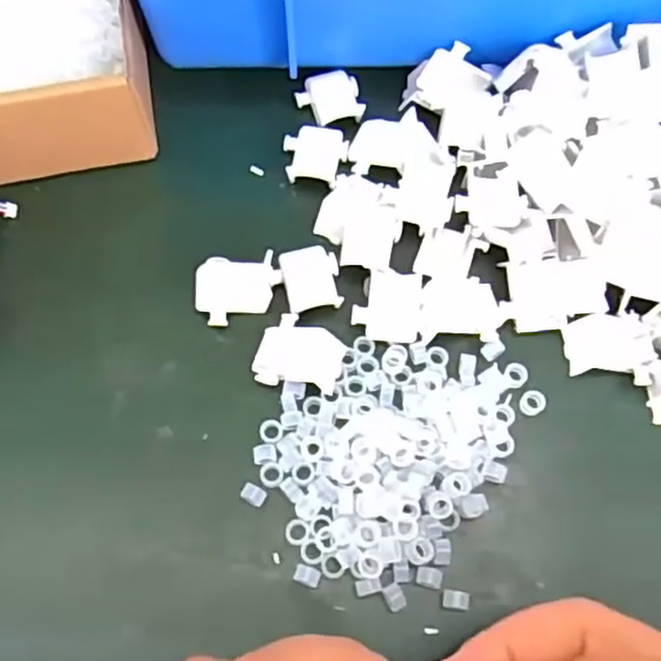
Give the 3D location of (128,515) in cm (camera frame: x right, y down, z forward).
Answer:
(-7.5, 6.8, 25.8)

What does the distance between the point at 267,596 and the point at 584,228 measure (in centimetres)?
18.3

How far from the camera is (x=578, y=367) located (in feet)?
0.918

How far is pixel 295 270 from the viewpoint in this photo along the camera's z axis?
29.0 cm

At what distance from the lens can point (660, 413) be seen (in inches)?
10.80

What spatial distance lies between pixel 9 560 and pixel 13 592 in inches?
0.45

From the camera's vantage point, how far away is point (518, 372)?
27.9 cm

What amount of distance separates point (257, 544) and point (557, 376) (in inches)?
5.25

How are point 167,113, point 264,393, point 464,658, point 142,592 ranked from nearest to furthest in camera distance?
1. point 464,658
2. point 142,592
3. point 264,393
4. point 167,113

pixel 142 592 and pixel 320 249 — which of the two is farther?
pixel 320 249

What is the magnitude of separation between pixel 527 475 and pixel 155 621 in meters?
0.144

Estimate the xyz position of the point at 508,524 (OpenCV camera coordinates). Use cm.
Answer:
(6.5, 7.1, 26.2)

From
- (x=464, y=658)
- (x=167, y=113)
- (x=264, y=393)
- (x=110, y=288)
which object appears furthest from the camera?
(x=167, y=113)

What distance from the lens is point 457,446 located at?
26.0 centimetres

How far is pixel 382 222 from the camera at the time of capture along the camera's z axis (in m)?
0.295

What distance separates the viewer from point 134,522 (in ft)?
0.839

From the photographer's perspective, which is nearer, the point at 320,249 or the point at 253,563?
the point at 253,563

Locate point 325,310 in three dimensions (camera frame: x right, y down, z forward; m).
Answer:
(-0.002, -0.008, 0.288)

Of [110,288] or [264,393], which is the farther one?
[110,288]

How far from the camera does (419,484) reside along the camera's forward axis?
0.255 meters

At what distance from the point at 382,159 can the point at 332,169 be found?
0.077 feet

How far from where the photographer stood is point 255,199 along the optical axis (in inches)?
12.28

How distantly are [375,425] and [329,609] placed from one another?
0.065m
